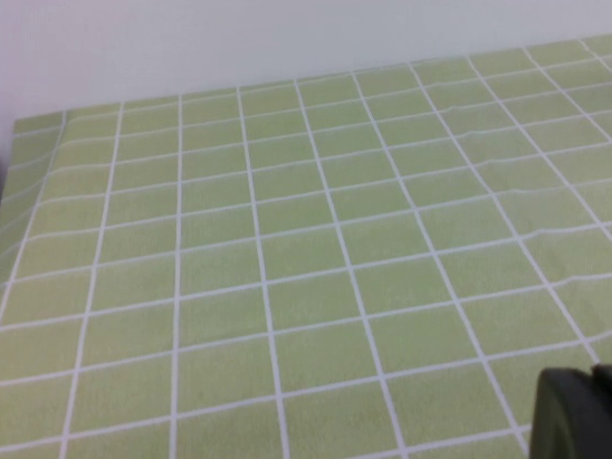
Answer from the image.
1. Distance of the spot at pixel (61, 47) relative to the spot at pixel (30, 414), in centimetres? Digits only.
34.0
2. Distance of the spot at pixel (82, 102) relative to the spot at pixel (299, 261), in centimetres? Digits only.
30.2
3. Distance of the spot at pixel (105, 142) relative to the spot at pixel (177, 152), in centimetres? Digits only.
6.7
